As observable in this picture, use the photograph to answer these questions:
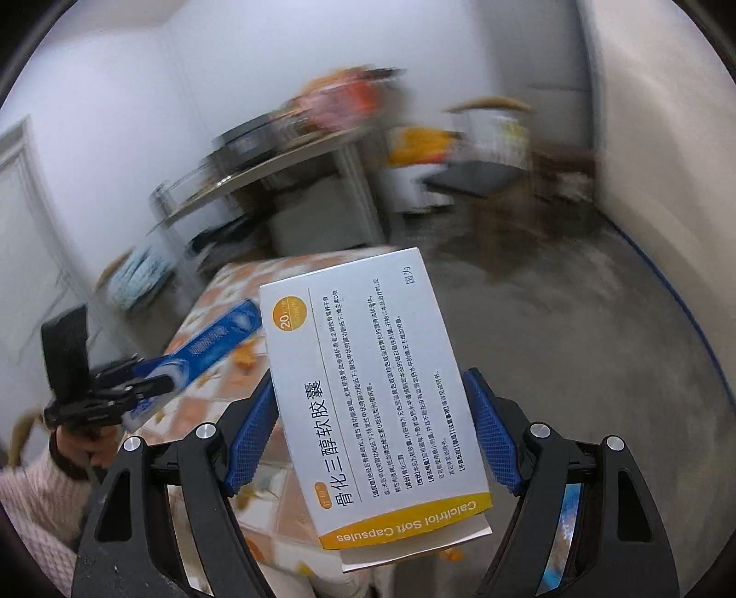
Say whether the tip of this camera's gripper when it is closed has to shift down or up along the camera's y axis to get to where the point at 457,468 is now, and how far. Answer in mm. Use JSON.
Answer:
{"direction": "down", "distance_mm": 25}

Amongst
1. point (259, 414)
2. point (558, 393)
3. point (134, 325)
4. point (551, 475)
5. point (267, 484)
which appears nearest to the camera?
point (551, 475)

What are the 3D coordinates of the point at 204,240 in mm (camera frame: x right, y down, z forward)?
(-925, -336, 1296)

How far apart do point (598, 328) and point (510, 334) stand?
1.119 feet

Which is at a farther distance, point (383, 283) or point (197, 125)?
point (197, 125)

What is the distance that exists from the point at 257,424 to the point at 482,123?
2270mm

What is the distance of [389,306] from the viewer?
114 millimetres

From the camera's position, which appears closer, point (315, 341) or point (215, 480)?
point (215, 480)

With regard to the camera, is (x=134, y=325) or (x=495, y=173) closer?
(x=495, y=173)

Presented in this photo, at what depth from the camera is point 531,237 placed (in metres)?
1.220

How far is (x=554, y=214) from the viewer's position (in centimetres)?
113.7

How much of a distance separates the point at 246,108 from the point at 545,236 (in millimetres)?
2201

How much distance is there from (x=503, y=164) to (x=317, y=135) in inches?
30.43

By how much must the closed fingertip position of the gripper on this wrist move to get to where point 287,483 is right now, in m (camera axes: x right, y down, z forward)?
(-0.110, 0.186, 0.154)

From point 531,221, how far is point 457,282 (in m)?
0.626

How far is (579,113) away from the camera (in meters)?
1.047

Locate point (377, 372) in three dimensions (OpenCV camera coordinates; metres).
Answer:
(0.001, 0.027, 0.105)

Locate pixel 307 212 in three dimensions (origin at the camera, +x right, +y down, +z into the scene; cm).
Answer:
(-36.7, -48.1, 142.8)

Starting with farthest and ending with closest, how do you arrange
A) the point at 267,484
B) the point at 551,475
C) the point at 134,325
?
the point at 134,325, the point at 267,484, the point at 551,475

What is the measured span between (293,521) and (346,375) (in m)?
0.277

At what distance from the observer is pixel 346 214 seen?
1519mm

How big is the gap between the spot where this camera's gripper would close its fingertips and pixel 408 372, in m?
0.029

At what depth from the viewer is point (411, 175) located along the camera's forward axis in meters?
1.677

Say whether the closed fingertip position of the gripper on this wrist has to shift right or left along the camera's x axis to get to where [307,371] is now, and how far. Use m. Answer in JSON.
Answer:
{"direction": "left", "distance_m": 0.027}

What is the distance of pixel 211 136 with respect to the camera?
1.740 meters

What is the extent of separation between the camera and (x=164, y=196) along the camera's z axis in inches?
40.20

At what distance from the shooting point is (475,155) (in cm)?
118.7
